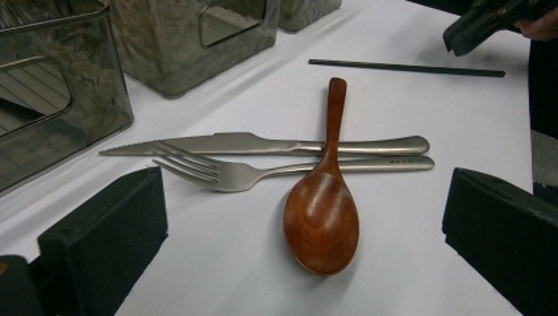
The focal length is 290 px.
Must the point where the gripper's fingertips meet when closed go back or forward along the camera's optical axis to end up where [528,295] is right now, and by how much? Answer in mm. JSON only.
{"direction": "back", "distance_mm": 54}

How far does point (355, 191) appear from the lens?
0.614 feet

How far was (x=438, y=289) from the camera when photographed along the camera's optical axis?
5.88 inches

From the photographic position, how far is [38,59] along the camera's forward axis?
13.6cm

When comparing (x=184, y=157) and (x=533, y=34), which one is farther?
(x=533, y=34)

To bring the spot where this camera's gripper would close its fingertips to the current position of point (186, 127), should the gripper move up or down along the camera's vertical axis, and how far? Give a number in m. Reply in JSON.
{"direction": "up", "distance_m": 0.030}

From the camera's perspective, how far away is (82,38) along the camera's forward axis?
0.147m

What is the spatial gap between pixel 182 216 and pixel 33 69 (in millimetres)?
190

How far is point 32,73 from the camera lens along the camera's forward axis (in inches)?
8.81

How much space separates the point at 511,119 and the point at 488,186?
0.274 m

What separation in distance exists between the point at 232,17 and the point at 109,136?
209mm

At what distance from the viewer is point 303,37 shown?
339mm

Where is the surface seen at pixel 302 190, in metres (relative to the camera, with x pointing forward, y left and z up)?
(0.160, -0.013, -0.018)

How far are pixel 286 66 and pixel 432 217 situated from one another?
19.1 cm

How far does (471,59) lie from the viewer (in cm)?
35.7

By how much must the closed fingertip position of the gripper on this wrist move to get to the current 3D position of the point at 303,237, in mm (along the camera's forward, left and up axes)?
(26, -2, -31)

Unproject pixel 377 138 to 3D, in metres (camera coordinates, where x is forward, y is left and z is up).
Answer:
(0.228, -0.078, 0.015)

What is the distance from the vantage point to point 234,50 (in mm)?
260

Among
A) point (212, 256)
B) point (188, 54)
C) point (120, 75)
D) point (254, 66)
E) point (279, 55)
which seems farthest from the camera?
point (279, 55)

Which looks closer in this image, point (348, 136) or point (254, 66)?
point (348, 136)

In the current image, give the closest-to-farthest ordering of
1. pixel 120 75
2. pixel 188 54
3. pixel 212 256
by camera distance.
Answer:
1. pixel 212 256
2. pixel 120 75
3. pixel 188 54

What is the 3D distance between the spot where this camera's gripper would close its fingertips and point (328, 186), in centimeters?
5.3

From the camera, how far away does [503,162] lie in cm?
22.8

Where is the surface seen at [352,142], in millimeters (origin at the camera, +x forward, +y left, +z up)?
(215, -55, 12)

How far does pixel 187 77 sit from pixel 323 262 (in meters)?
0.173

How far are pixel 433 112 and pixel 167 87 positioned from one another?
0.769 ft
